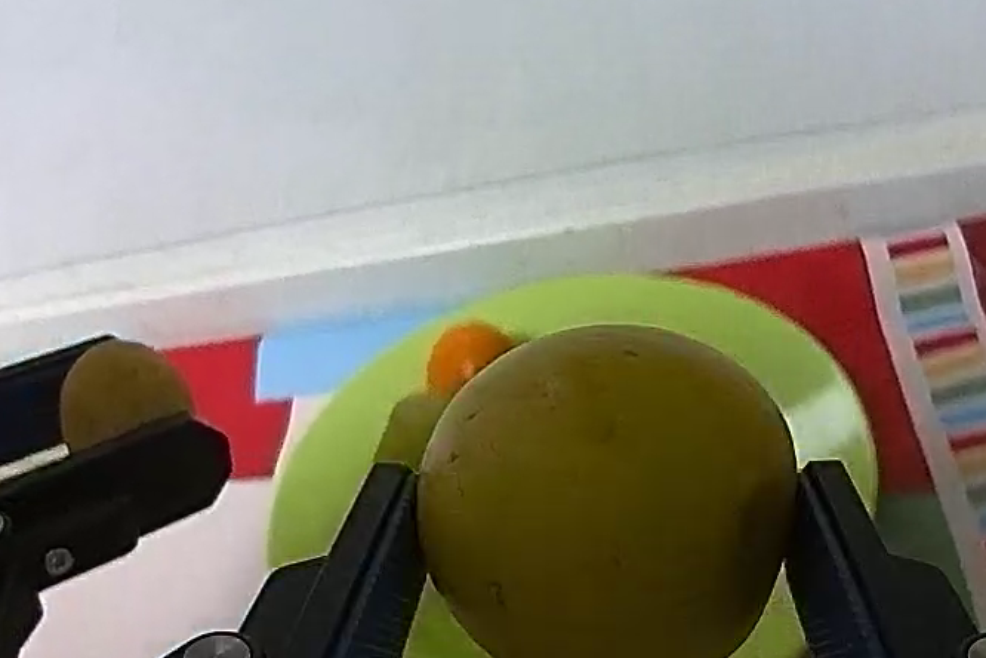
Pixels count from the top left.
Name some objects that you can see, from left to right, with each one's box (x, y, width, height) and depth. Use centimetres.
small green lime: [375, 390, 78, 81]; 30.5 cm
orange fruit: [425, 320, 89, 77]; 34.9 cm

